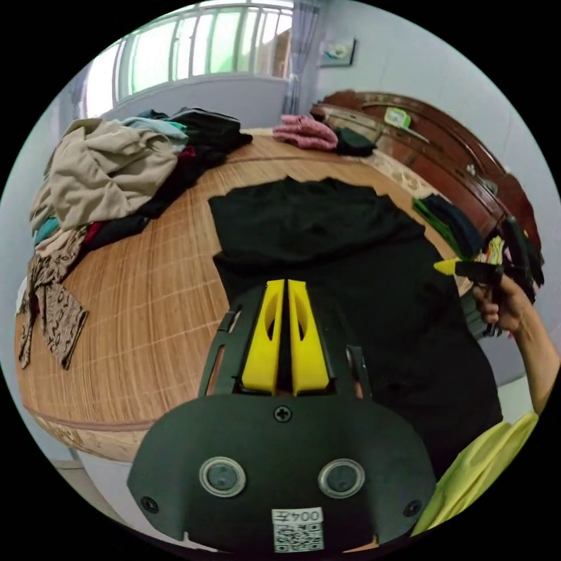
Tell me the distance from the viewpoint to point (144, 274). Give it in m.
~0.265 m

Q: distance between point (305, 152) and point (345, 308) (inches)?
~37.4 in

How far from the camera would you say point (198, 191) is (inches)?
~17.4 in

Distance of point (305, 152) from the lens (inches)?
~30.1 in

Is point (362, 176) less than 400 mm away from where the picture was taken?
no

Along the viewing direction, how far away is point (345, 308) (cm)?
~26.4 cm

